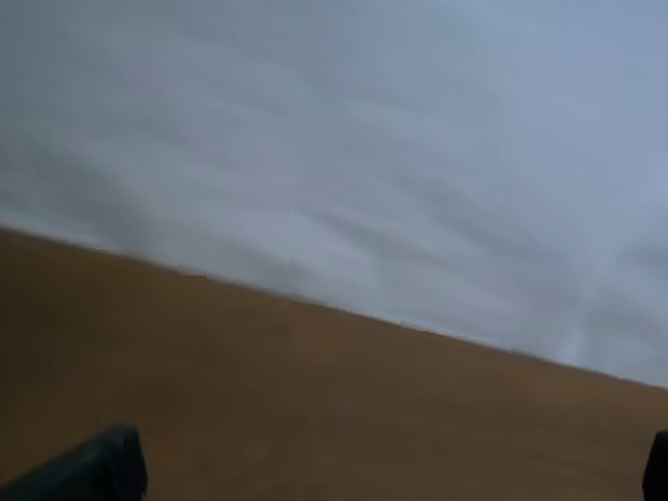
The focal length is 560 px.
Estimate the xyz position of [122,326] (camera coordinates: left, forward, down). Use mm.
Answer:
(211, 589, 77)

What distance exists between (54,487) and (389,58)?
535 mm

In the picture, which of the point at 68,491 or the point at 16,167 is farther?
the point at 16,167

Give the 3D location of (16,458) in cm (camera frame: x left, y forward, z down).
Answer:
(23.1, 43.2, 15.3)

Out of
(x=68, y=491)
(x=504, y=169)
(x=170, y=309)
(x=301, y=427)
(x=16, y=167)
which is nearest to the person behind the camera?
(x=68, y=491)

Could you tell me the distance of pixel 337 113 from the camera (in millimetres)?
589

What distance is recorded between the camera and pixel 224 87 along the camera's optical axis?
595 mm

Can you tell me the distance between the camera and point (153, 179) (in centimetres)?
65.5

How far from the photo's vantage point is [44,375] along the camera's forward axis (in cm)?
51.1

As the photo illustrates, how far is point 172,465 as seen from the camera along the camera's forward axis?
1.471 ft

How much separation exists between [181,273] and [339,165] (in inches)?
9.38

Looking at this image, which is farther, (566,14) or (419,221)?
(419,221)

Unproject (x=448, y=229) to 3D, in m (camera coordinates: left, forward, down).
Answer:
(-0.131, 0.628, -0.023)

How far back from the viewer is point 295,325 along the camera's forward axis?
64.9 cm

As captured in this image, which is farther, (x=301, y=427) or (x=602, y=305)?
(x=602, y=305)

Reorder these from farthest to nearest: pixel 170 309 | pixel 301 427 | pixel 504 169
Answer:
pixel 170 309
pixel 504 169
pixel 301 427

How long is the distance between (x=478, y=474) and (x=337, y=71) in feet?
1.344

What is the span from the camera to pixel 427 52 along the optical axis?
0.549 meters

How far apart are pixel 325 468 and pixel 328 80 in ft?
1.217

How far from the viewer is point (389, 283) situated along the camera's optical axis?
2.201 feet

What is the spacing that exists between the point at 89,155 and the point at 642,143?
0.597m

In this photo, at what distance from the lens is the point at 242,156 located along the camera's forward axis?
2.057 ft

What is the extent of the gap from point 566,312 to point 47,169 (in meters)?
0.625
